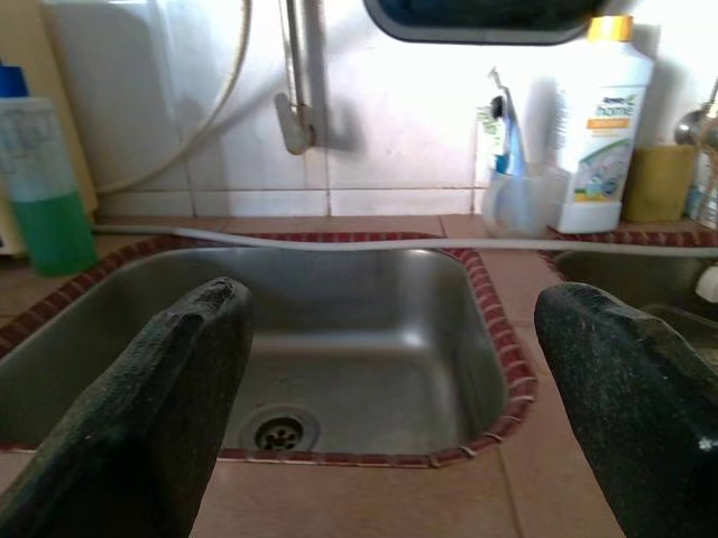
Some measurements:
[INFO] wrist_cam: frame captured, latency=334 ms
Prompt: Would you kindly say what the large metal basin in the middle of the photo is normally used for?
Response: It is a sink, normally used for washing things such as dishes or hands.

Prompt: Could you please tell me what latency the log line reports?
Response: 334 ms

Prompt: The sink located at x=347, y=326 vs the point at x=66, y=164: is the first one nearer the camera? Yes or no?
Response: No

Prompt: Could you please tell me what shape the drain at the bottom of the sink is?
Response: The drain is round.

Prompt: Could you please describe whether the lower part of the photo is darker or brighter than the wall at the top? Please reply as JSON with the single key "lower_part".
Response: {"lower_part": "darker"}

